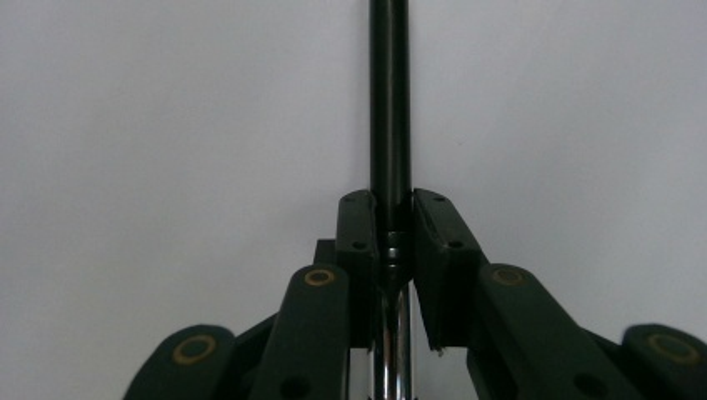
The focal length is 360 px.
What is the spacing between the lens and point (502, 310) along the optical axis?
0.195 ft

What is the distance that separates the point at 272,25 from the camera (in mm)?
115

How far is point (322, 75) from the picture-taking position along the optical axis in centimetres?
11.4

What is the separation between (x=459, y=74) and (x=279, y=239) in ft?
0.25

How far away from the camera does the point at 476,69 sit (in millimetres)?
113

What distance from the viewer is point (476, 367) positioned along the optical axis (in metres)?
0.07

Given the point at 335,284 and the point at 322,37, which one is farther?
the point at 322,37

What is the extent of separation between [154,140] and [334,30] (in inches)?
2.63

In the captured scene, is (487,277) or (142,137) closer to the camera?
(487,277)

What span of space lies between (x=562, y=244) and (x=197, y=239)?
0.11 metres

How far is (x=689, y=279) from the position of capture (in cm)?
11.1

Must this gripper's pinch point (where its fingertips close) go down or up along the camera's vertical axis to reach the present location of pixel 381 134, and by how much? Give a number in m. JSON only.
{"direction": "up", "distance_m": 0.024}

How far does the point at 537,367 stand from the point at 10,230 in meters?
0.15

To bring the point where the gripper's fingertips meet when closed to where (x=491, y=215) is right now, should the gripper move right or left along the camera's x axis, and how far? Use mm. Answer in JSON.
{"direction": "right", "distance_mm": 33}

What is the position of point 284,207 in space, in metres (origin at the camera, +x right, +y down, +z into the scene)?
(-0.022, 0.002, 0.113)

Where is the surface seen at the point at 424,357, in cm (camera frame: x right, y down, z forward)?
(2.0, 4.4, 10.2)

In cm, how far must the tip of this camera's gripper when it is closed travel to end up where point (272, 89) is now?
5.5

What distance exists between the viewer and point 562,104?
113 mm

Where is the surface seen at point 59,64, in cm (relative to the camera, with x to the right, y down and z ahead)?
(-9.5, -4.4, 11.5)

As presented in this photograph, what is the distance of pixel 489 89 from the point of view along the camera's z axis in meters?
0.11

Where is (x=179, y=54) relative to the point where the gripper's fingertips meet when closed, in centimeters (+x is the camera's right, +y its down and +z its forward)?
(-6.5, -5.4, 0.1)

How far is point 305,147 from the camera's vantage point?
4.46 inches

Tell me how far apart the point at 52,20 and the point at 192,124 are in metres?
0.06

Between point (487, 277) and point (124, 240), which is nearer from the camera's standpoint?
point (487, 277)

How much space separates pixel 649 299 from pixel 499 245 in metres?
0.05
